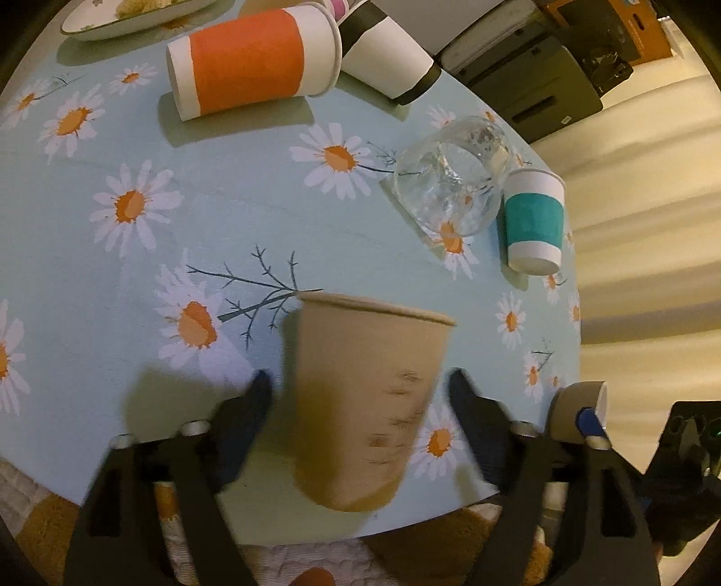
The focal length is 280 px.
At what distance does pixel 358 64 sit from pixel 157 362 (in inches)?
9.46

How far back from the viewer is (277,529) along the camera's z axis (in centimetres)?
11.7

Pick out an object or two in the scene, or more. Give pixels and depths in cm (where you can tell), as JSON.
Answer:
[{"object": "glass mug", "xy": [455, 189]}, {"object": "plate", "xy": [131, 22]}, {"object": "teal cup", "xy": [533, 225], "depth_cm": 21.3}, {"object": "orange cup", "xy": [253, 56]}, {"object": "grey cup", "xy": [576, 410]}, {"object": "black-banded white cup", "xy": [387, 62], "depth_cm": 15.6}]

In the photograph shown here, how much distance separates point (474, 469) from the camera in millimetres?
198

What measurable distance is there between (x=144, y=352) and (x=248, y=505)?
0.320ft

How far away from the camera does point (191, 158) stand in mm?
122

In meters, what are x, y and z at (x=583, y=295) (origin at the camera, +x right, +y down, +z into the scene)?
(0.739, -0.019, 0.714)

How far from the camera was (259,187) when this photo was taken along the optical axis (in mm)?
142

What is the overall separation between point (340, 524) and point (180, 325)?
15.3 cm

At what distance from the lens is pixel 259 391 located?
0.097 meters

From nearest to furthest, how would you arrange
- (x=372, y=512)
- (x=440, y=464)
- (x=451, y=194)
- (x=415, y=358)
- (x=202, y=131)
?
(x=415, y=358), (x=202, y=131), (x=372, y=512), (x=440, y=464), (x=451, y=194)

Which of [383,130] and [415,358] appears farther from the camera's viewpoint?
[383,130]

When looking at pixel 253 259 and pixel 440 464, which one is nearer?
pixel 253 259

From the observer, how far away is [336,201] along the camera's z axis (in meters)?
0.165

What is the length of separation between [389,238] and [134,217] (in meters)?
0.157

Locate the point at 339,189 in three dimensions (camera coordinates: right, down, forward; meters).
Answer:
(-0.014, -0.071, 0.168)

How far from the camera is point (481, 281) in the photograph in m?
0.225

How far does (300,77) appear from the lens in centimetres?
11.9
